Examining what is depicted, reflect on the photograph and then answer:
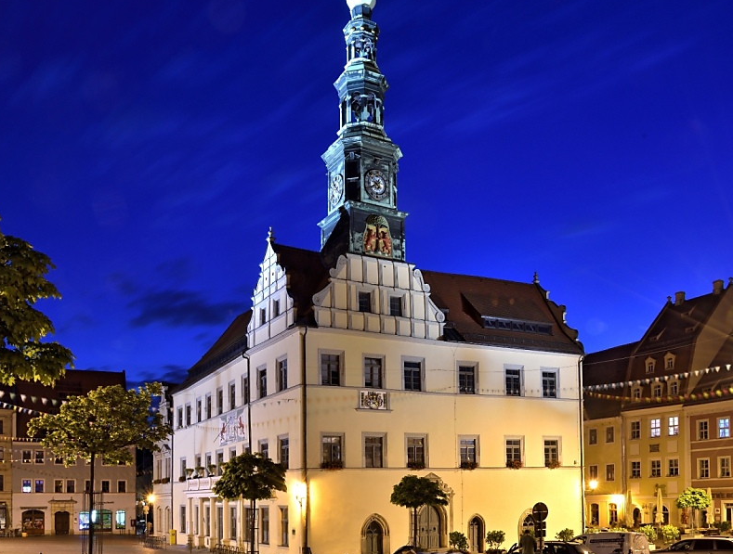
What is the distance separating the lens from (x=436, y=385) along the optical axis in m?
51.3

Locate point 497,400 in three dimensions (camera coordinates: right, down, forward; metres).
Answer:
(6.85, 6.46, 53.36)

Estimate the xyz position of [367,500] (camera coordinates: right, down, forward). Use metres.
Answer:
(0.05, 10.45, 47.88)

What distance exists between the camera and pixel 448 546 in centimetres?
4990

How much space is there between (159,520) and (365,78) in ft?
116

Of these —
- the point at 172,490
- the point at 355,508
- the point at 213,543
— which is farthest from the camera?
the point at 172,490

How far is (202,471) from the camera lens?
6061cm

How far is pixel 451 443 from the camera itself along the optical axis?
51.3 metres

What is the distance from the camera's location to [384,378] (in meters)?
49.7

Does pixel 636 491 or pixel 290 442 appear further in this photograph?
pixel 636 491

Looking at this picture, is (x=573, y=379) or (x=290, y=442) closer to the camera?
(x=290, y=442)

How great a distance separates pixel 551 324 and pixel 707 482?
15776mm

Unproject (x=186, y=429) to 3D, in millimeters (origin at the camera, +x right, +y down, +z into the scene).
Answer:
(-11679, 9876, 66691)

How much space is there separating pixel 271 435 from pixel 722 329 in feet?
121

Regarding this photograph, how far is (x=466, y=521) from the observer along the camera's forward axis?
50.8 m

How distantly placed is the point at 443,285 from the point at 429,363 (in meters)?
6.82

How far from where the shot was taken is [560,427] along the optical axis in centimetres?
5546

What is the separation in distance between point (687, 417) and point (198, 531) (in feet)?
105

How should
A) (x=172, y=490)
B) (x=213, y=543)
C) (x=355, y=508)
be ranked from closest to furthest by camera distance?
(x=355, y=508) → (x=213, y=543) → (x=172, y=490)

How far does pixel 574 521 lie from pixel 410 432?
11.7 metres

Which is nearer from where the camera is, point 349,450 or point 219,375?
point 349,450

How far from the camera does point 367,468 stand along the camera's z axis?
158 feet

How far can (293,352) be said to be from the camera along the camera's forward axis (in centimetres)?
4811
